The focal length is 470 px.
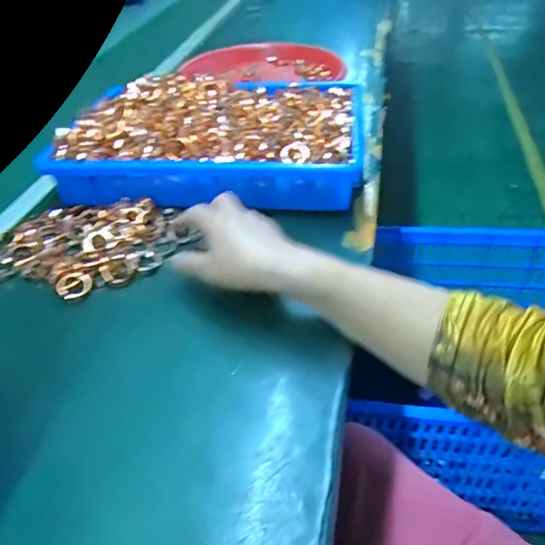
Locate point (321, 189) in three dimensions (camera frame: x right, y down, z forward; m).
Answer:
(0.051, -0.088, 0.495)

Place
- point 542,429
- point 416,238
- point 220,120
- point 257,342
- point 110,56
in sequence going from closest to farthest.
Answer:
point 542,429
point 257,342
point 220,120
point 416,238
point 110,56

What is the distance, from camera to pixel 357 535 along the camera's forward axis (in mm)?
511

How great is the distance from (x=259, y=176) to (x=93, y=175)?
0.614 feet

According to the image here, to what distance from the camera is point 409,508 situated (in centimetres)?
53.3

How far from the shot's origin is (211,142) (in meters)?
0.538

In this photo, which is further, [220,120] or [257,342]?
[220,120]

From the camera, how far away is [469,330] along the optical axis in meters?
0.334

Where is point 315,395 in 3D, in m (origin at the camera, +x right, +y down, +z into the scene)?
(0.034, 0.096, 0.365)

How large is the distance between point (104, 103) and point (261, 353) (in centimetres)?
40.9

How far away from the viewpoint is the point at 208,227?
0.403 metres

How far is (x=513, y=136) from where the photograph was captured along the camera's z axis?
1721mm

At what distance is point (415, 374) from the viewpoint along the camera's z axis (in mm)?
374

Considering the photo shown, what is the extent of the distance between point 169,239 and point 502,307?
321 mm

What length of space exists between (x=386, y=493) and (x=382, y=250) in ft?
2.076

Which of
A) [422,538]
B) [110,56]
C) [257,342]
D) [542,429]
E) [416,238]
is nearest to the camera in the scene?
[542,429]

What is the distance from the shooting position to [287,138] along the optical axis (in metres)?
0.522

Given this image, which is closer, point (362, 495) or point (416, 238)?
point (362, 495)

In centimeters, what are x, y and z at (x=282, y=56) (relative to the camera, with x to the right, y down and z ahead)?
(1.8, -39.4, 85.7)

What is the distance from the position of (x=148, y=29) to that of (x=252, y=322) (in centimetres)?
103.5

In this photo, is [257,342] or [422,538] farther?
[422,538]

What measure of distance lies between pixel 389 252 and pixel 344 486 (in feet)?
2.083

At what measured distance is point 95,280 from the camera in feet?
1.492
